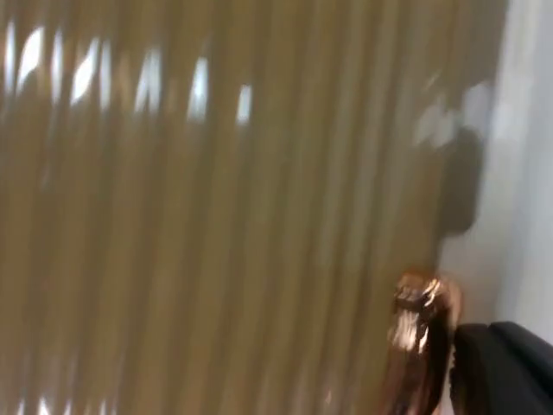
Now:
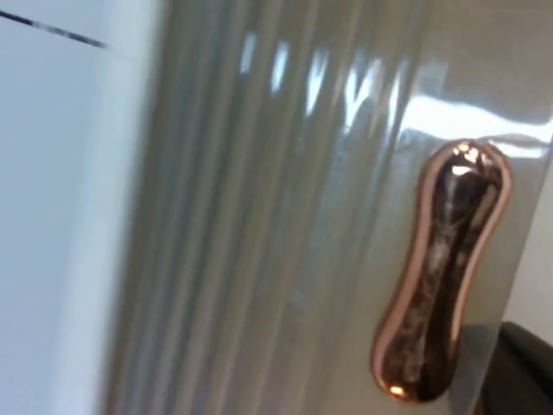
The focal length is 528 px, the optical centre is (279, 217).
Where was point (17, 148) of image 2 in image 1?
out of view
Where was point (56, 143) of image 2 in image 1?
out of view
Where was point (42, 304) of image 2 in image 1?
out of view
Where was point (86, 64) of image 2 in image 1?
out of view
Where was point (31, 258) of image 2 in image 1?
out of view
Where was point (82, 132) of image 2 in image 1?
out of view
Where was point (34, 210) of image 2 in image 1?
out of view
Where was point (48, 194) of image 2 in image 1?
out of view
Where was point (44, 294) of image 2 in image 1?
out of view
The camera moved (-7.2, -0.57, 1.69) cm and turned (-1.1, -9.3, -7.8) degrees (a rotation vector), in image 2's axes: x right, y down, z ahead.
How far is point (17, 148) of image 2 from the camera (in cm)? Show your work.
Match in image 1: out of view, so can't triangulate
Estimated depth ≈ 29.6 cm
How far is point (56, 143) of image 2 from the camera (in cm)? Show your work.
Match in image 1: out of view, so can't triangulate
Estimated depth ≈ 30.7 cm
